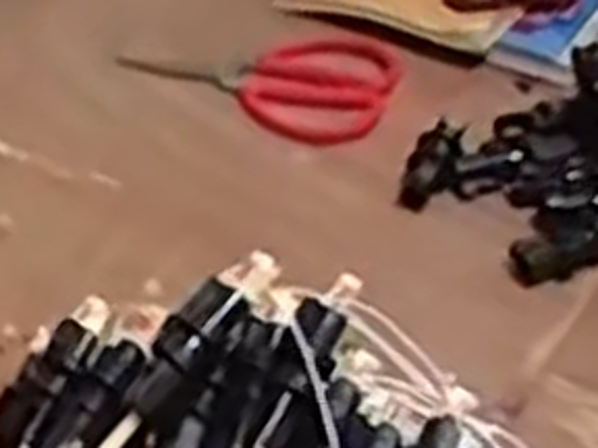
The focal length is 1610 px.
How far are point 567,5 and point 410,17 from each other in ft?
0.289

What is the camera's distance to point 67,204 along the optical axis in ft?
2.864

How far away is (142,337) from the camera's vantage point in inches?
27.33

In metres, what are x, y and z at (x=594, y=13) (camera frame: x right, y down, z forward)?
(0.167, -0.120, 0.945)

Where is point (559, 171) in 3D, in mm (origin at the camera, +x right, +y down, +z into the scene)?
(131, -27, 838)

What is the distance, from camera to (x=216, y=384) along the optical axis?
65.0 cm

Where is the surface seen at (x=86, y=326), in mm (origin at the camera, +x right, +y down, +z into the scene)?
(-96, 46, 718)

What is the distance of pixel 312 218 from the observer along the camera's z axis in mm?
846

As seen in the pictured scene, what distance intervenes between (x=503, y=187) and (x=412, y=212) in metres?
0.049

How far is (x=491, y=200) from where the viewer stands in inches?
33.27

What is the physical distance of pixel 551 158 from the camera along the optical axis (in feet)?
2.759

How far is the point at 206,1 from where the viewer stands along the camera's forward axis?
977 mm

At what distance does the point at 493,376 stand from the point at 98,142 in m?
0.273

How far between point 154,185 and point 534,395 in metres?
0.241

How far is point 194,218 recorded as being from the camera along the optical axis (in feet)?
2.797

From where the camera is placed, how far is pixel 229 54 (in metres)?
0.945

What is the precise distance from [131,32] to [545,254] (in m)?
0.298
